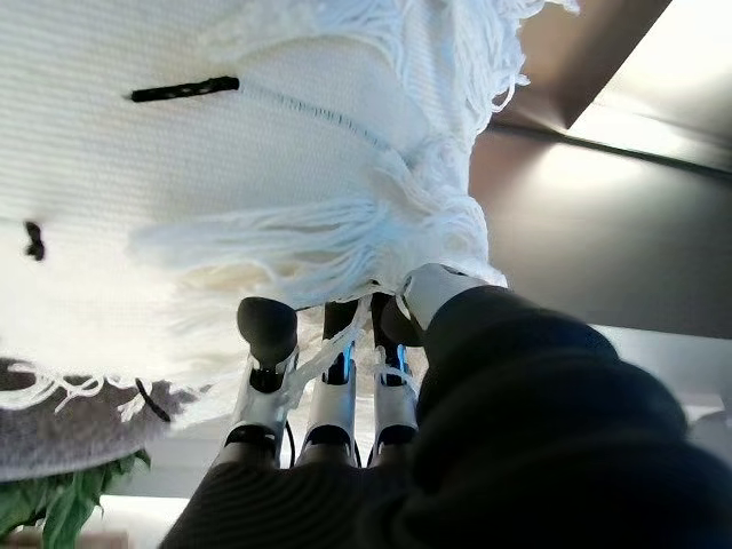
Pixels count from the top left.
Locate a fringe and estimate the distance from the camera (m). (344, 229), 0.138 m
